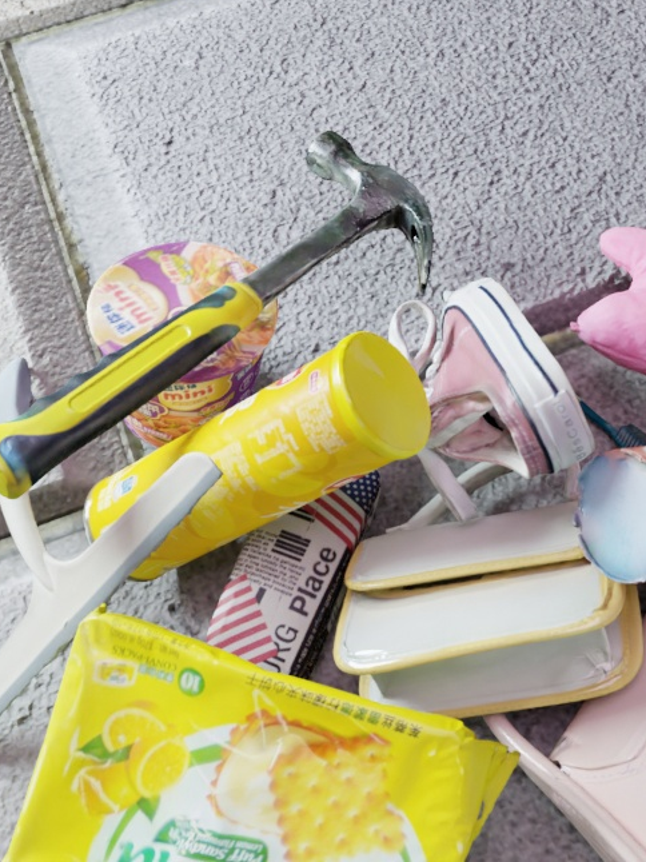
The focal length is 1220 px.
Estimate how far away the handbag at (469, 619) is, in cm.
70.3
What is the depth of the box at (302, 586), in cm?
73.7
